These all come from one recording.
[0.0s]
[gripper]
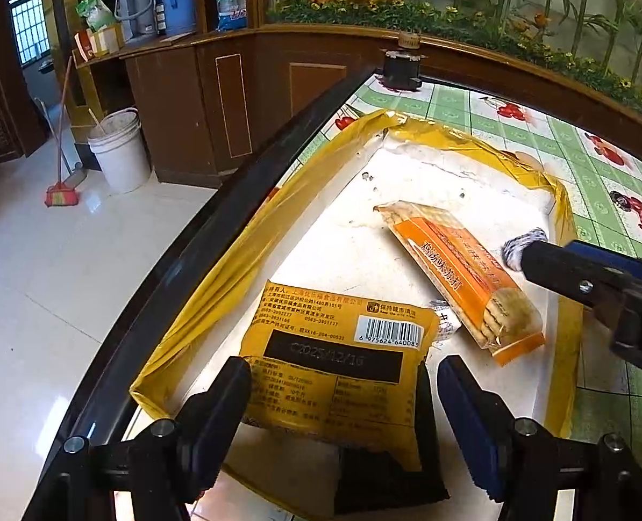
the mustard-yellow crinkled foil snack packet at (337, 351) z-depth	137 mm.
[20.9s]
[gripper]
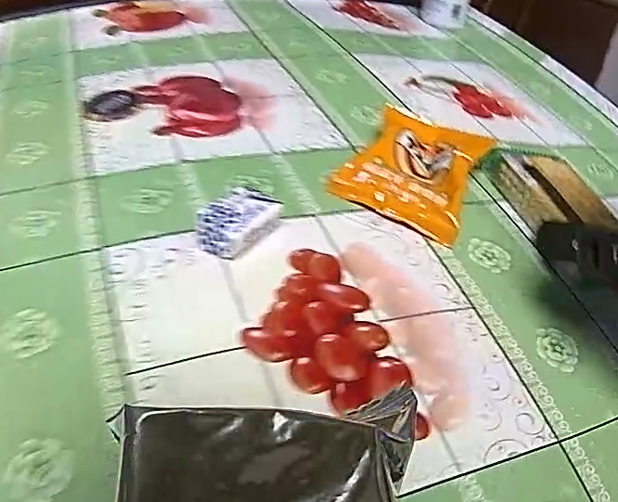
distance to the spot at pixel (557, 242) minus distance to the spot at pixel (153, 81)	-122 mm.
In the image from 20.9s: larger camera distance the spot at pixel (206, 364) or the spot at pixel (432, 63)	The spot at pixel (432, 63).
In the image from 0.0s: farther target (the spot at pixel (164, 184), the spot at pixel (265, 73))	The spot at pixel (164, 184).
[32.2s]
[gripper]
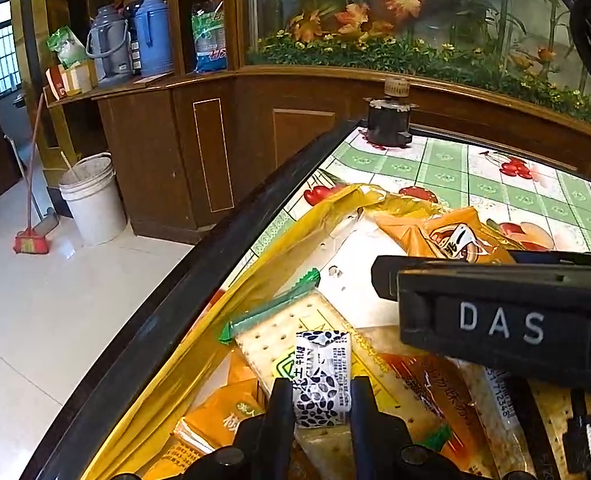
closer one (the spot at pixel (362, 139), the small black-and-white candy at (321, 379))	The small black-and-white candy at (321, 379).
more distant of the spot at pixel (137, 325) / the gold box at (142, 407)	The spot at pixel (137, 325).
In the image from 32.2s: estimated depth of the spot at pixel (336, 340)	119 mm.
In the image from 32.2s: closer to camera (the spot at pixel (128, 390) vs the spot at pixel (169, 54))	The spot at pixel (128, 390).
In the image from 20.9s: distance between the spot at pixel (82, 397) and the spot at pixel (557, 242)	201 mm.
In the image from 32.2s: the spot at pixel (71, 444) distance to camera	143 mm.
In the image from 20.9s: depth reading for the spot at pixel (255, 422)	114 mm.
